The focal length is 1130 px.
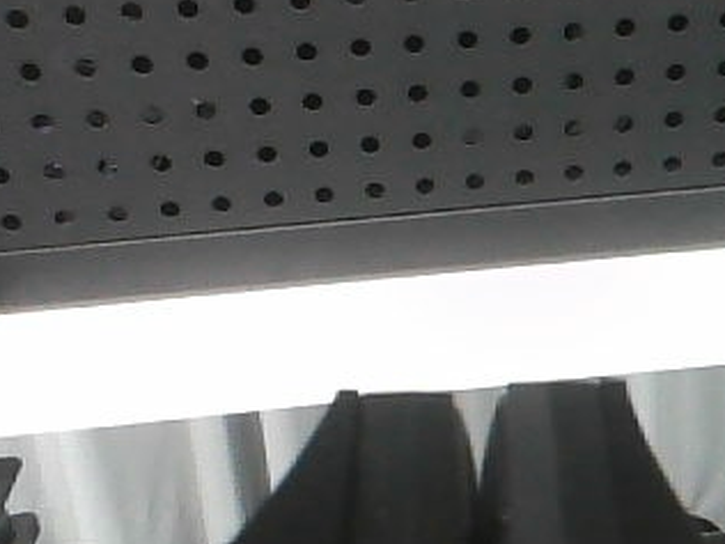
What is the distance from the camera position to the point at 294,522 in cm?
8.8

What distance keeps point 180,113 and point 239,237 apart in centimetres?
4.5

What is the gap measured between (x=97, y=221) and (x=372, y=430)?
0.890 feet

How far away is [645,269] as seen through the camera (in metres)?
0.367

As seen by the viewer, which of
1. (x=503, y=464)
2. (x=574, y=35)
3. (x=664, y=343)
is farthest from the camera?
(x=664, y=343)

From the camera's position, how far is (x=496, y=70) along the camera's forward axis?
1.102ft

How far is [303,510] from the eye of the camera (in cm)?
9.0

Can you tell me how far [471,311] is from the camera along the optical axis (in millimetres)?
365

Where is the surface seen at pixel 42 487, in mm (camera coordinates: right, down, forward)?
(-359, 241, 1363)

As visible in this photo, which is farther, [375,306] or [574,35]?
[375,306]

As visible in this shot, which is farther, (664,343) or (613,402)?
(664,343)

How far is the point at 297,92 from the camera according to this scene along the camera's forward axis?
0.340 meters

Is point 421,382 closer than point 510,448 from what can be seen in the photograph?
No

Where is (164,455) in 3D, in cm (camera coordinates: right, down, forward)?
(-22.1, 20.5, 133.6)

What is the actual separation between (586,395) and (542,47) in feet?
0.790

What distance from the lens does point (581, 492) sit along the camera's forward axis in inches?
3.63

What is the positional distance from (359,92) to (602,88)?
74mm

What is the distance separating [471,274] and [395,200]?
0.037 metres

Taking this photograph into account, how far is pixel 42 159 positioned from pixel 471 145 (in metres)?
0.129

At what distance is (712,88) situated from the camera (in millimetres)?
339

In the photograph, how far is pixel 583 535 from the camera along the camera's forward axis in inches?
3.42

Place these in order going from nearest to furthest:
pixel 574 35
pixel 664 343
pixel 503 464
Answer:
1. pixel 503 464
2. pixel 574 35
3. pixel 664 343

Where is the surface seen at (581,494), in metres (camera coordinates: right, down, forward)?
(0.018, 0.018, 0.092)
